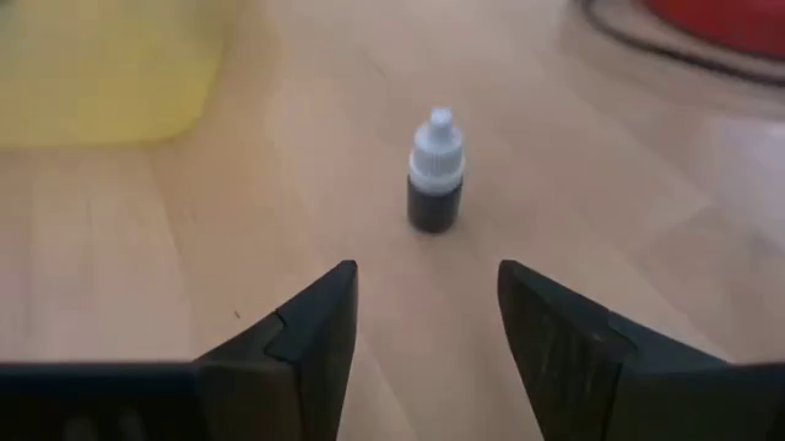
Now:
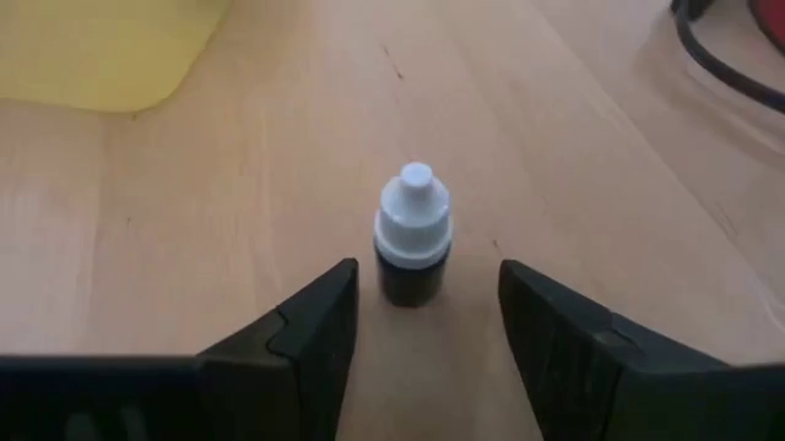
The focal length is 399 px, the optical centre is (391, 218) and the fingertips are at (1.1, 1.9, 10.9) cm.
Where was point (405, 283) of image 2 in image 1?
[431, 208]
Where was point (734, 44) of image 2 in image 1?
[624, 15]
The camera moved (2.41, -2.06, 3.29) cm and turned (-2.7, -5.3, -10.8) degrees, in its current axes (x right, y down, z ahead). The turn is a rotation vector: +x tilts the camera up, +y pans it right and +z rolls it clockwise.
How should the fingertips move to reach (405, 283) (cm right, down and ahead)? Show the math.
Same point in image 1: (431, 208)
Lens distortion: small
With the camera's turn undone = (431, 208) rotated by (2.7, 5.3, 10.8) degrees = (472, 200)
Shift in y = 200 - 283 = -83 px
Pixels from centre = 200 - 218 = -18 px
Depth = (focal length × move down - pixels from centre × move ahead) / shift = (399 × (-2.06) - (-18) × 3.29) / (-83) = (-821.94 - (-59.22)) / (-83) = -762.72 / (-83) = 9.2 cm
Right of the camera = (x - centre x) × depth / focal length = (405 - 391) × 9.2 / 399 = 0.3 cm
Down from the camera = (y - centre y) × depth / focal length = (283 - 218) × 9.2 / 399 = 1.5 cm
From the fingertips = (right, down, depth) - fingertips = (0.3, 1.5, 9.2) - (1.1, 1.9, 10.9) = (-0.8, -0.4, -1.7) cm
Is that point where the fingertips would close? yes
